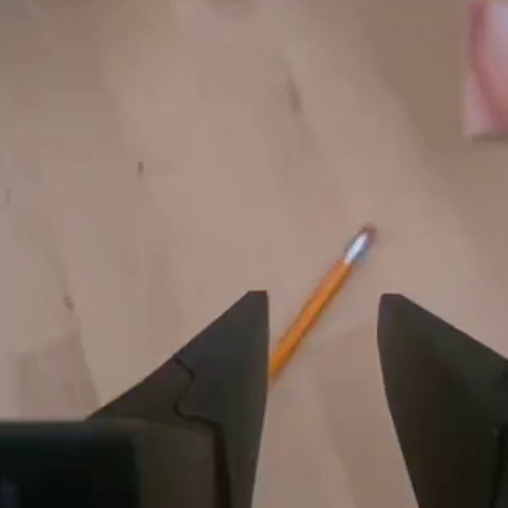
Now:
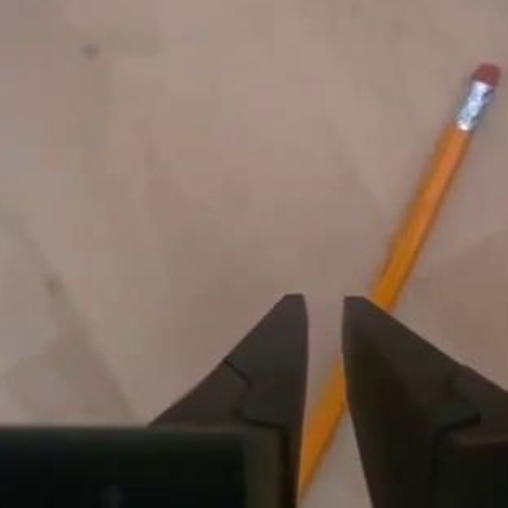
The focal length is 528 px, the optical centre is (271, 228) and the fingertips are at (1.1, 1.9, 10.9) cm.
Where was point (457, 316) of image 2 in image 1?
[325, 376]
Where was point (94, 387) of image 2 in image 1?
[75, 383]
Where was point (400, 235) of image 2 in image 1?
[299, 317]
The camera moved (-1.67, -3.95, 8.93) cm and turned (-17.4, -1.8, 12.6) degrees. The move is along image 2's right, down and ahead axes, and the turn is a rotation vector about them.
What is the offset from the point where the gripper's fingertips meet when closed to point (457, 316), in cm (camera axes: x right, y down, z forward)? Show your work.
In image 1: (325, 376)
Lens distortion: small
Corrected for the turn = (325, 376) rotated by (17.4, 1.8, -12.6) degrees = (353, 197)
Disparity in y = 197 − 316 = -119 px
Pixels from centre = 197 − 228 = -31 px
Depth = (focal length × move down − pixels from centre × move ahead) ÷ disparity = (528 × (-3.95) − (-31) × 8.93) ÷ (-119) = (-2085.6 − (-276.83)) ÷ (-119) = -1808.77 ÷ (-119) = 15.2 cm
Right of the camera = (x − centre x) × depth ÷ focal length = (457 − 271) × 15.2 ÷ 528 = 5.4 cm
Down from the camera = (y − centre y) × depth ÷ focal length = (316 − 228) × 15.2 ÷ 528 = 2.5 cm
From the fingertips = (right, down, depth) − fingertips = (5.4, 2.5, 15.2) − (1.1, 1.9, 10.9) = (4.3, 0.6, 4.3) cm
Between the fingers? no
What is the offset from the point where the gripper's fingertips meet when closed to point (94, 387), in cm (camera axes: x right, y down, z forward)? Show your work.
In image 1: (75, 383)
Lens distortion: small
Corrected for the turn = (75, 383) rotated by (17.4, 1.8, -12.6) degrees = (122, 253)
Disparity in y = 253 − 387 = -134 px
Pixels from centre = 253 − 228 = 25 px
Depth = (focal length × move down − pixels from centre × move ahead) ÷ disparity = (528 × (-3.95) − 25 × 8.93) ÷ (-134) = (-2085.6 − 223.25) ÷ (-134) = -2308.85 ÷ (-134) = 17.2 cm
Right of the camera = (x − centre x) × depth ÷ focal length = (94 − 271) × 17.2 ÷ 528 = -5.8 cm
Down from the camera = (y − centre y) × depth ÷ focal length = (387 − 228) × 17.2 ÷ 528 = 5.2 cm
From the fingertips = (right, down, depth) − fingertips = (-5.8, 5.2, 17.2) − (1.1, 1.9, 10.9) = (-6.9, 3.3, 6.3) cm
Between the fingers? no
